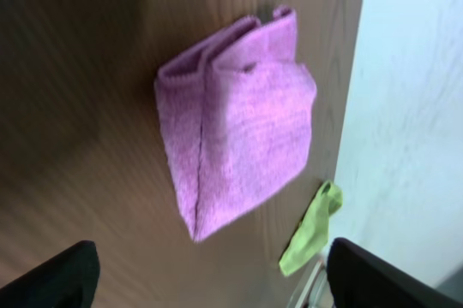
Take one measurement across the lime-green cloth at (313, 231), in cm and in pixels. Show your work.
Actual size ≈ 23.5 cm
Edges: (290, 274), (338, 187)
Size in pixels = √((338 - 290)² + (274 - 187)²) = 99 px
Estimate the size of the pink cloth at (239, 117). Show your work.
Actual size ≈ 13.7 cm
Edges: (216, 32), (262, 202)
Size in pixels = √((262 - 216)² + (202 - 32)²) = 176 px
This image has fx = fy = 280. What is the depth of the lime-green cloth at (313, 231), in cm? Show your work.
Distance = focal length × actual size / size in pixels = 280 × 23.5 / 99 = 66.5 cm
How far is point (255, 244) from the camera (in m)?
0.416
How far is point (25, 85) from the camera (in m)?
0.110
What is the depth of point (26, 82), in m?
0.110
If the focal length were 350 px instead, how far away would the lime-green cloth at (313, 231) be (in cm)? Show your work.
Distance = focal length × actual size / size in pixels = 350 × 23.5 / 99 = 83.1 cm
